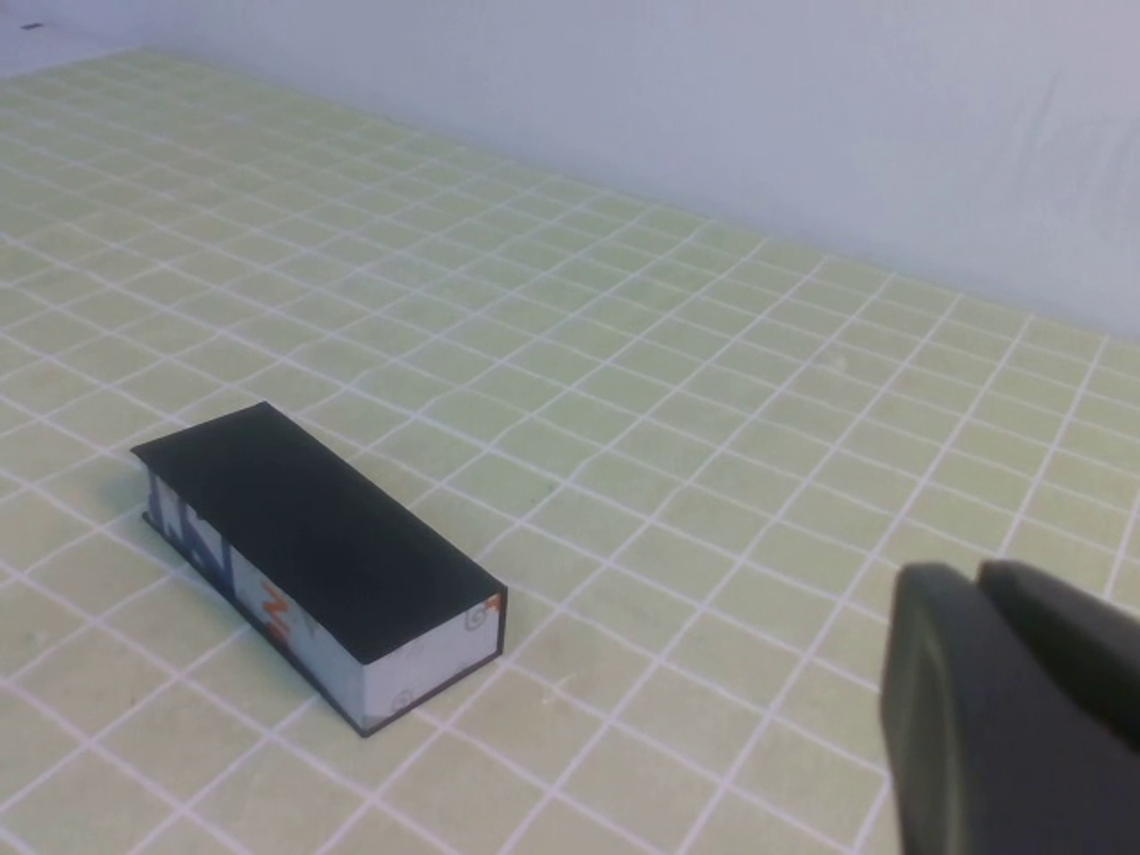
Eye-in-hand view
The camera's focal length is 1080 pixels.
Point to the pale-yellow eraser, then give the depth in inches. I don't see the pale-yellow eraser anywhere in the frame.
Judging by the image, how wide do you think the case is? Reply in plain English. Measured across, the case comes to 2.9 inches.
